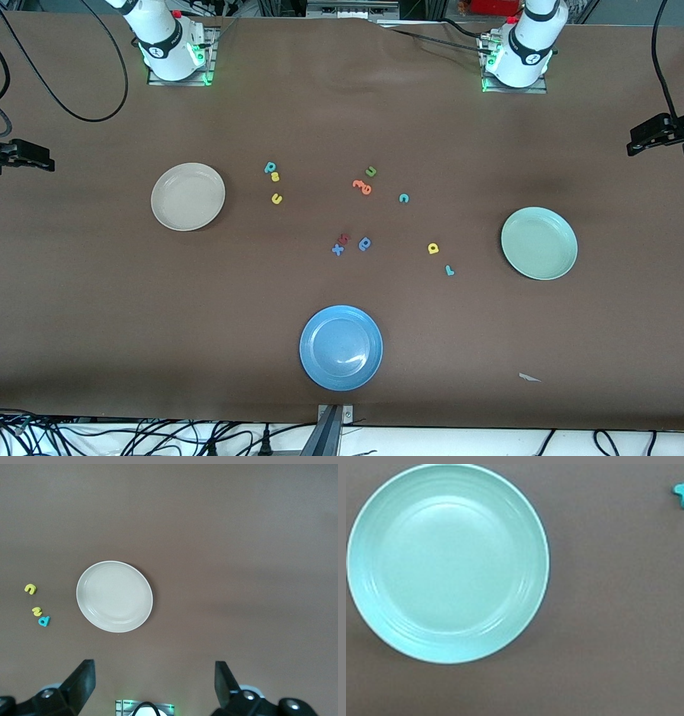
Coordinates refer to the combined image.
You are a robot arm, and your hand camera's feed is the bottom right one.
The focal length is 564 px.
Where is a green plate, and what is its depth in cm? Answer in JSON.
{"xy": [449, 561], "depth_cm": 56.9}
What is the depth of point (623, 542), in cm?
56.8
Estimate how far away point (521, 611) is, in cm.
56.7
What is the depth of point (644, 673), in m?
0.598
